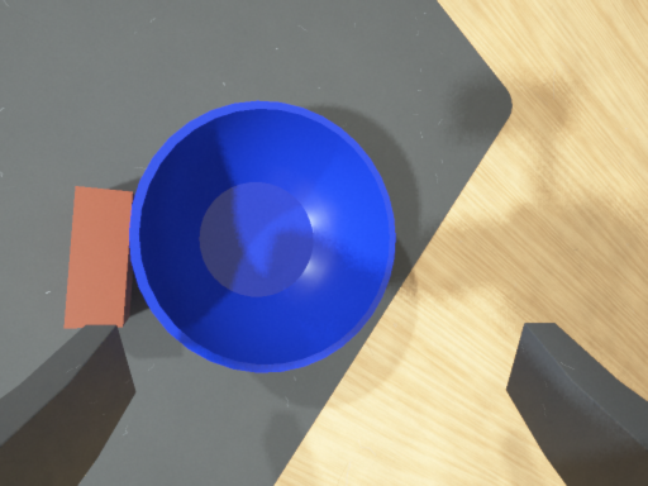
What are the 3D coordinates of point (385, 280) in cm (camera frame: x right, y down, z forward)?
(2.7, 1.6, 15.9)

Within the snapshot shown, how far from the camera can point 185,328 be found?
13.2 centimetres

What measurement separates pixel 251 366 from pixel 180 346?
4.8cm

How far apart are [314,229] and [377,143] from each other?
0.064 metres

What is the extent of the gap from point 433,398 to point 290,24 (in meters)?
0.222

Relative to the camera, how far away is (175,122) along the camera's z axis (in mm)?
167

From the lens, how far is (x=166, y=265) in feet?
0.474

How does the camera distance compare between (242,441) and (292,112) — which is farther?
(242,441)

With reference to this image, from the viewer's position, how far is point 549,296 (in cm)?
25.8

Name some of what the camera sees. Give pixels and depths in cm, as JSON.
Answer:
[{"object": "bowl", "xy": [262, 237], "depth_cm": 17.7}, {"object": "block", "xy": [99, 258], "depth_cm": 13.4}]

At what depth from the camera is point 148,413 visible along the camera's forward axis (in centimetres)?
15.9

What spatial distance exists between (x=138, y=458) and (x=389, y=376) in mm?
127

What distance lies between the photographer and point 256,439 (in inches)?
6.96

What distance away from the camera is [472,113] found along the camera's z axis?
235mm

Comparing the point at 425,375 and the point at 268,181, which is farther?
the point at 425,375

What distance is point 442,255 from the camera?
22.3cm

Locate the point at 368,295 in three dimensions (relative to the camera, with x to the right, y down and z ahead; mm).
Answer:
(20, 23, 160)

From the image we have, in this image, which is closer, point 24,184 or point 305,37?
point 24,184
